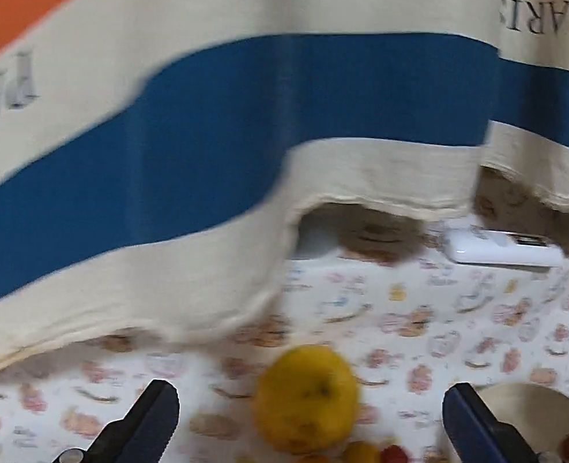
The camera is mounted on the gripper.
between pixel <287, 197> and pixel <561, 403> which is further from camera pixel <561, 403>
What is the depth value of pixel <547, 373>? 13.0 inches
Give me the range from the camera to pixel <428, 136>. 7.2 inches
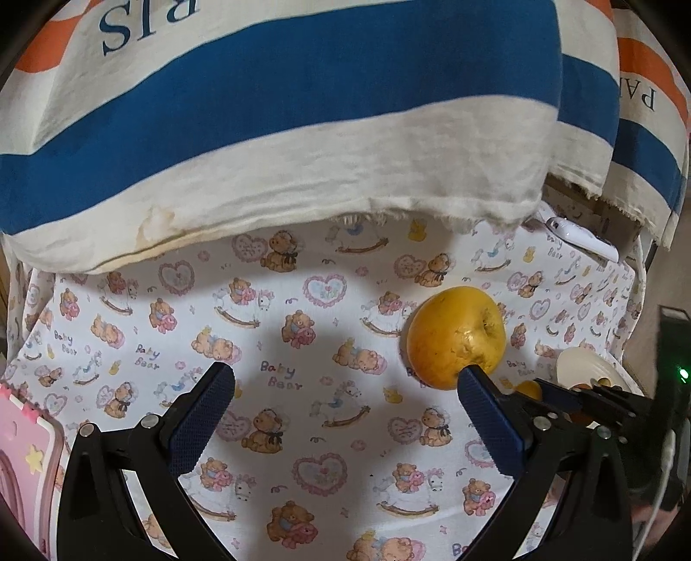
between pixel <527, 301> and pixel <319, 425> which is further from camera pixel <527, 301>
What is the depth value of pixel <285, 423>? 6.9 inches
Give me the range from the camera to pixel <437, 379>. 7.6 inches
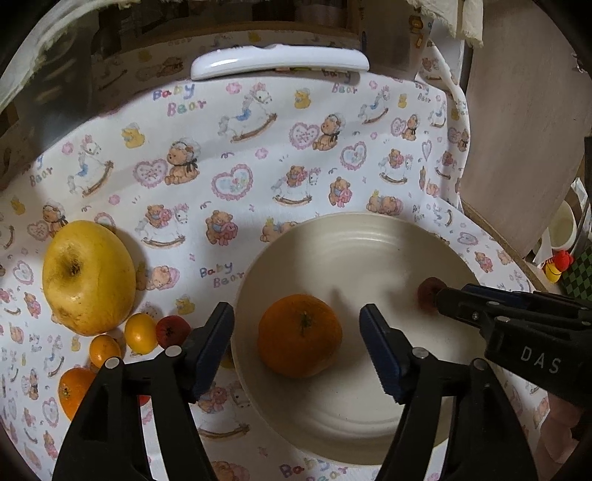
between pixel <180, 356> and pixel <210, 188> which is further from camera pixel <210, 188>
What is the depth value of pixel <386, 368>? 2.9 inches
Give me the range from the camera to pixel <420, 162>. 9.9 inches
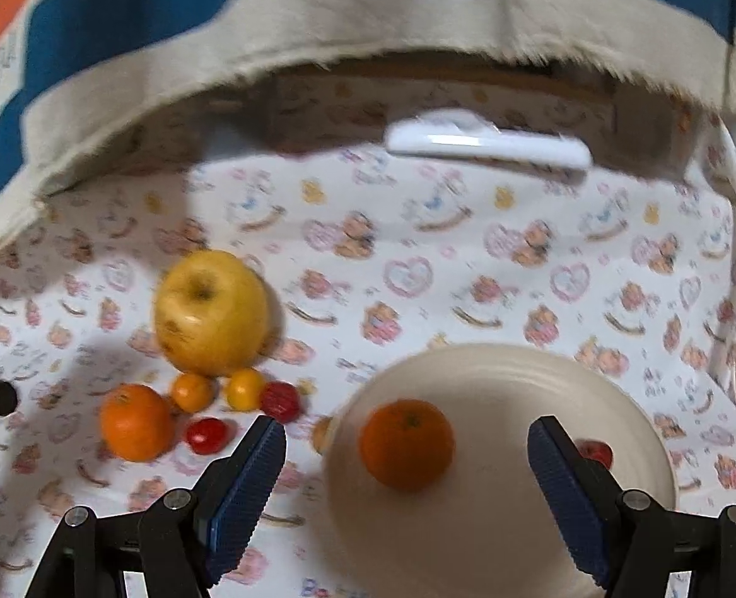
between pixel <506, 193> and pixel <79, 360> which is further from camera pixel <79, 360>
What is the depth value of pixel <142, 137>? 13.6 inches
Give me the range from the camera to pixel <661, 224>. 9.8 inches
